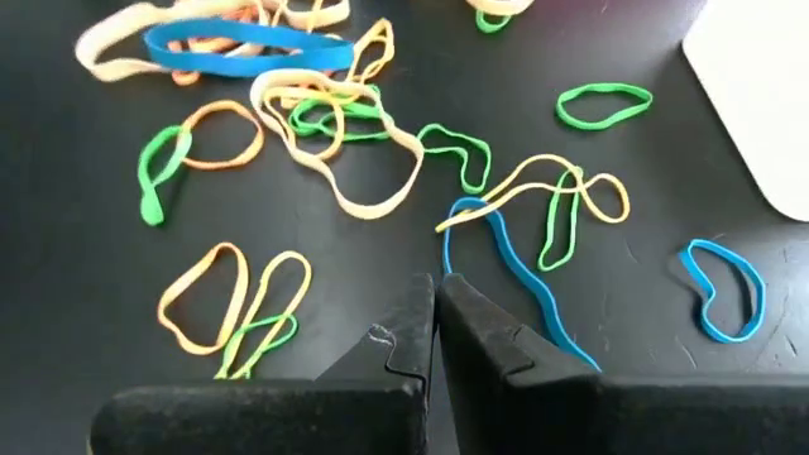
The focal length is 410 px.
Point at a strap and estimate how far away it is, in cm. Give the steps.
Position in the image: (700, 244)
Endpoints: (713, 242), (744, 340)
Size in pixels = √((744 − 713)² + (340 − 242)²) = 103 px
True size ≈ 6.2 cm
Depth = focal length × true size / size in pixels = 410 × 6.2 / 103 = 24.7 cm
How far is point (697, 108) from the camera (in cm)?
31.8
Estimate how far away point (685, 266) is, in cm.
26.0
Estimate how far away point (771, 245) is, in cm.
27.3
